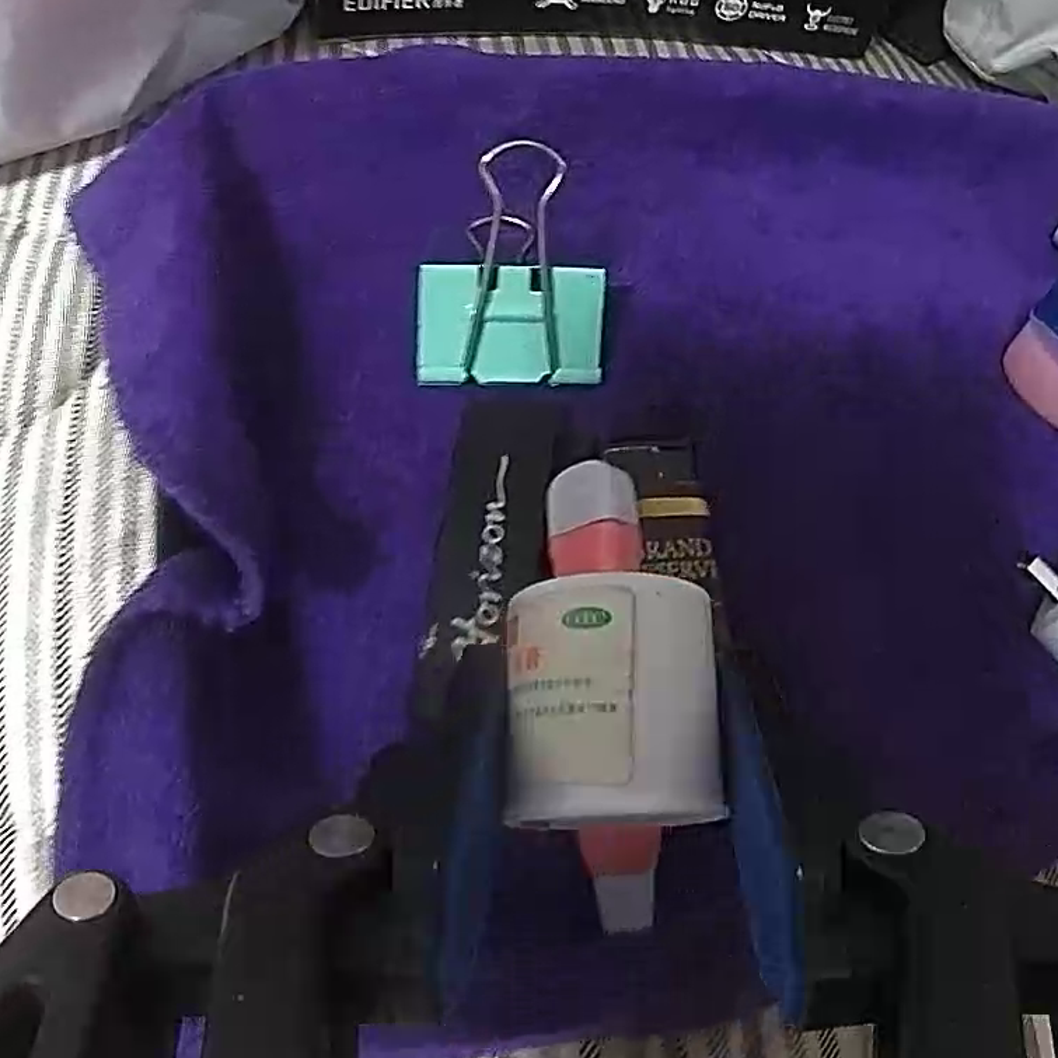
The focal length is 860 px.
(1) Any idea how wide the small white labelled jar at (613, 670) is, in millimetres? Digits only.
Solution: 26
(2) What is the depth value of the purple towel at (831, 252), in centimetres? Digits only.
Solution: 23.8
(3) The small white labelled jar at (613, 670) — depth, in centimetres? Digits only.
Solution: 10.3
